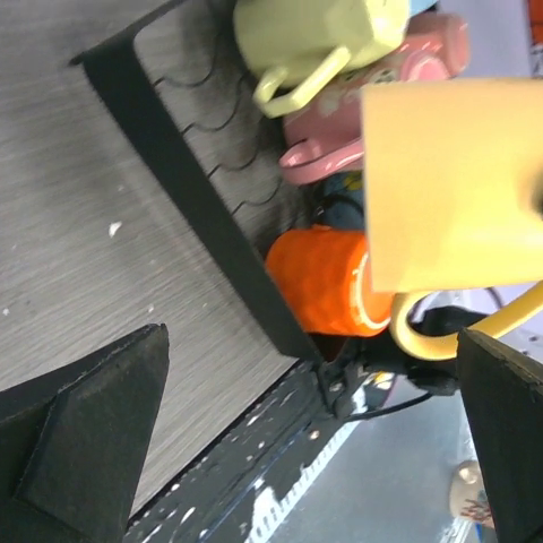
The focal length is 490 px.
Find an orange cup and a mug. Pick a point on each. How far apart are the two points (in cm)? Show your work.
Orange cup: pixel (317, 259), depth: about 37.7 cm
Mug: pixel (487, 136), depth: about 15.7 cm
Difference across the image: about 6.4 cm
Depth difference = 37.7 - 15.7 = 22.0 cm
Total distance = sqrt(difference across the image^2 + depth difference^2) = sqrt(6.4^2 + 22.0^2) = 22.9 cm
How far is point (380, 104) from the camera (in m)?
0.168
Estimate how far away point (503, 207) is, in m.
0.157
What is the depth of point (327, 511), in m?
0.541
